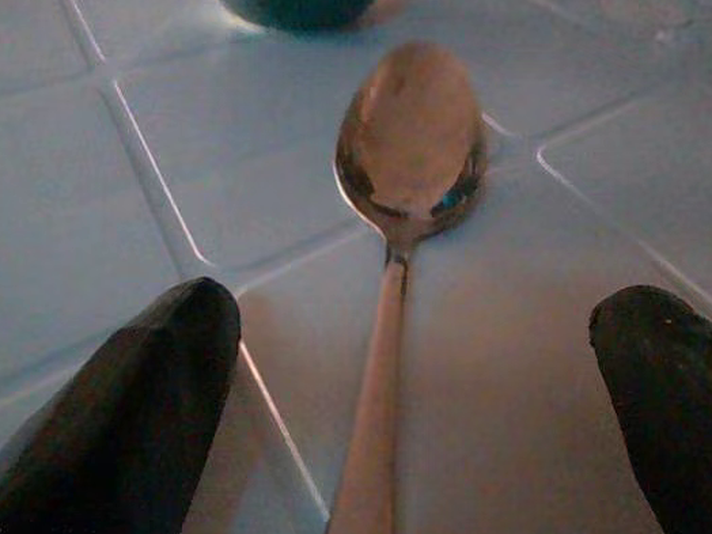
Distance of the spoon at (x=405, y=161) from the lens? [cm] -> 13.8 cm.
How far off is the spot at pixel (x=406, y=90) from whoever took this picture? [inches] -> 5.4 in.
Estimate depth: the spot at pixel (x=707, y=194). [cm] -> 15.8 cm.
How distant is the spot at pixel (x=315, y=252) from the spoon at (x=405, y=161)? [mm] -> 33 mm.
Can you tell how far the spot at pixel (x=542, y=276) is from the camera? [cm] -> 12.9 cm.
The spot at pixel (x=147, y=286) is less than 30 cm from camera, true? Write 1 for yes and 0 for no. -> 1
